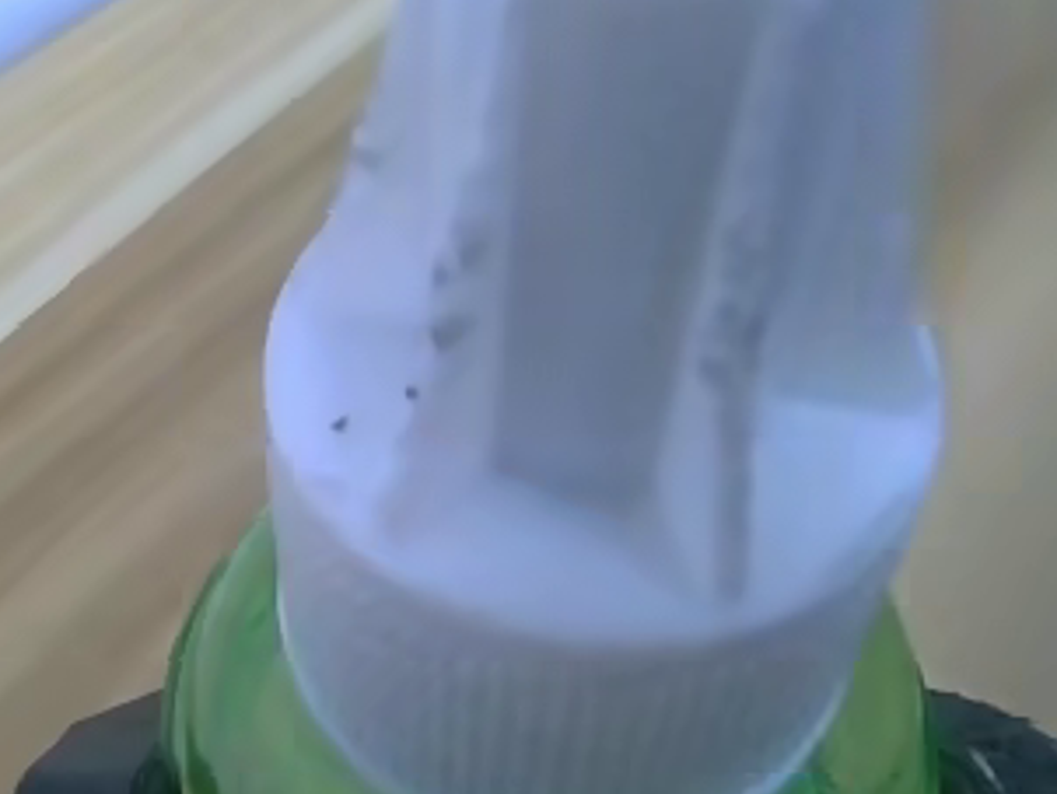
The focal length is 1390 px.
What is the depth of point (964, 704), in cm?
7.9
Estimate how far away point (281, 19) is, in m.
0.317
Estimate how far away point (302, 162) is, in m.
0.274
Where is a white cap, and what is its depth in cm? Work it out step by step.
Location: (533, 519)
Edges: (283, 298), (919, 314)
Span in pixels = √((919 − 283)² + (314 − 298)²) = 636 px
Actual span ≈ 2.8 cm
Depth = focal length × actual span / span in pixels = 1390 × 2.8 / 636 = 6.1 cm
